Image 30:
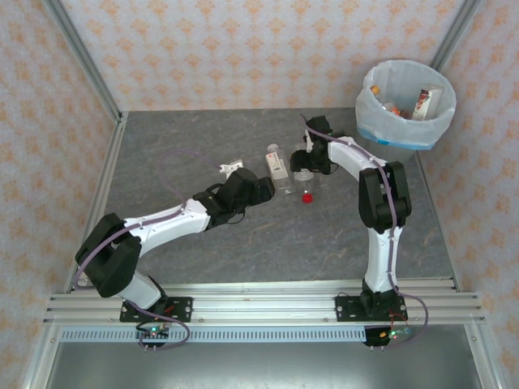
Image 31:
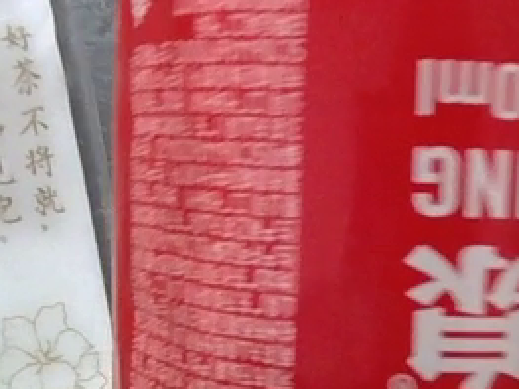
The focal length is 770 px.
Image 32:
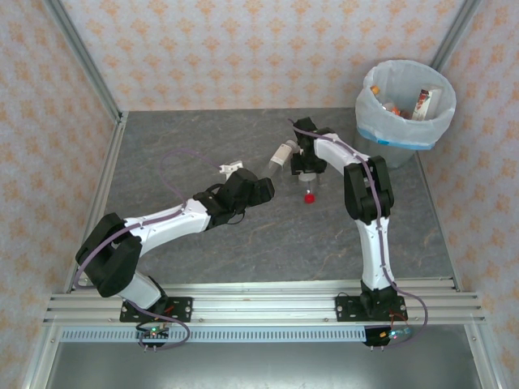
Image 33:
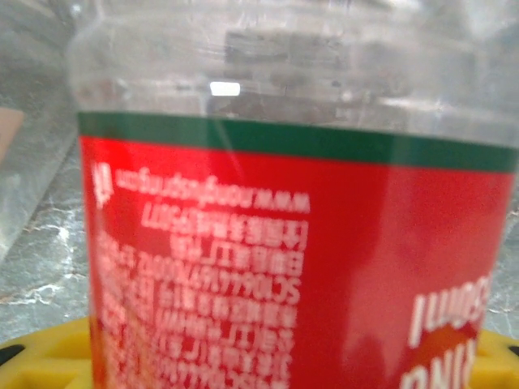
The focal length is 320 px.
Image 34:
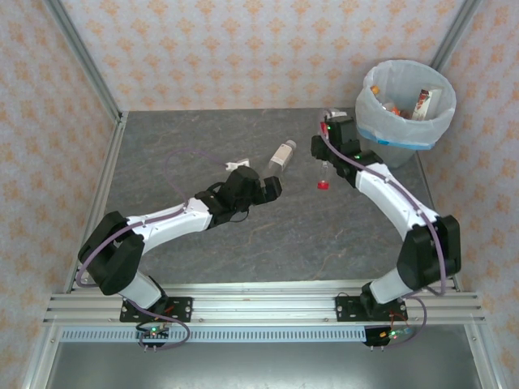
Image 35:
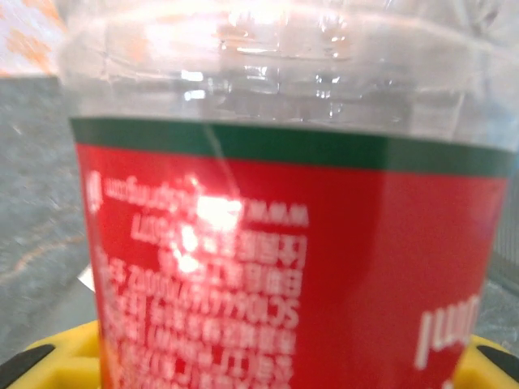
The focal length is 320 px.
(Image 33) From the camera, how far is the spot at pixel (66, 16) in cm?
8 centimetres.

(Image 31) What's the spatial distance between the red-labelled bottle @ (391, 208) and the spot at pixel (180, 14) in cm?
3 centimetres.

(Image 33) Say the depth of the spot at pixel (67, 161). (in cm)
9 centimetres.

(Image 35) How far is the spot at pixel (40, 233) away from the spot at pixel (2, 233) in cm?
4 centimetres.

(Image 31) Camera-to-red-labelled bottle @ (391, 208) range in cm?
7 centimetres.

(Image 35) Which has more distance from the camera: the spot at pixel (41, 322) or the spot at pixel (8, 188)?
The spot at pixel (8, 188).

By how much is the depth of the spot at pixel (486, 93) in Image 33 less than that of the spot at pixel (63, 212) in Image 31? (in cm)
6 centimetres.

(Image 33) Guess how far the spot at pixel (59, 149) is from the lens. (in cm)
9 centimetres.

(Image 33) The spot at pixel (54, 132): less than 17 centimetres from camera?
Yep.

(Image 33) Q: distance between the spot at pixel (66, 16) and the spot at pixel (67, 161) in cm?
4 centimetres.

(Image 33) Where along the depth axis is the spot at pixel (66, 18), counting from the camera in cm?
8 centimetres.

